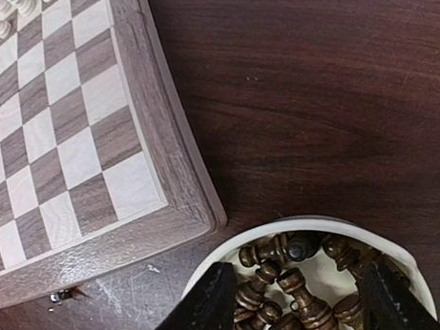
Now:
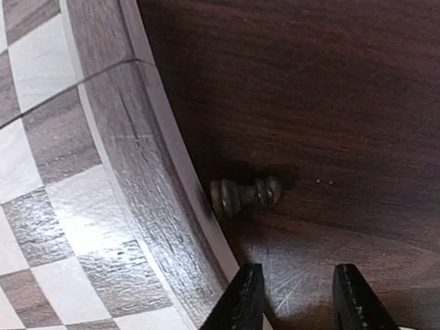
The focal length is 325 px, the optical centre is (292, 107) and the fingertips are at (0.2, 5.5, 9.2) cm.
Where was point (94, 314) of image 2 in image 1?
[91, 173]
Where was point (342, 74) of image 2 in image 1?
[261, 17]
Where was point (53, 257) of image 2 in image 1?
[75, 132]
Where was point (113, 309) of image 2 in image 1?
[104, 163]
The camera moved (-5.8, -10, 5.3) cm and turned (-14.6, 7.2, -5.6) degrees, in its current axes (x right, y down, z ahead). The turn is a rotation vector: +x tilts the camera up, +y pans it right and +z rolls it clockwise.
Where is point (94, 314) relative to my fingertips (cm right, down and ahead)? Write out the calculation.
Same point in image 1: (91, 173)
Lens distortion: too large to triangulate
Depth ≈ 9.7 cm
Right of the camera ≈ -8.1 cm
Down from the camera ≈ 8.5 cm
From the fingertips = (right, down, depth) − fingertips = (-8.1, 8.5, 9.7) − (0.2, 5.5, 9.2) = (-8.3, 3.0, 0.5) cm
Between the fingers? no
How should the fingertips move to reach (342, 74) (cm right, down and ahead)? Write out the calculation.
Same point in image 1: (261, 17)
Lens distortion: small
With the camera's turn undone = (261, 17) rotated by (14.6, -7.2, 5.6) degrees = (227, -89)
Disparity in y = -89 − 74 = -163 px
Pixels from centre = -89 − 107 = -196 px
Depth = (focal length × move down − pixels from centre × move ahead) / disparity = (325 × (-10) − (-196) × 5.3) / (-163) = (-3250 − (-1038.8)) / (-163) = -2211.2 / (-163) = 13.6 cm
Right of the camera = (x − centre x) × depth / focal length = (342 − 292) × 13.6 / 325 = 2.1 cm
Down from the camera = (y − centre y) × depth / focal length = (74 − 107) × 13.6 / 325 = -1.4 cm
From the fingertips = (right, down, depth) − fingertips = (2.1, -1.4, 13.6) − (0.2, 5.5, 9.2) = (1.9, -6.9, 4.4) cm
Between the fingers? no
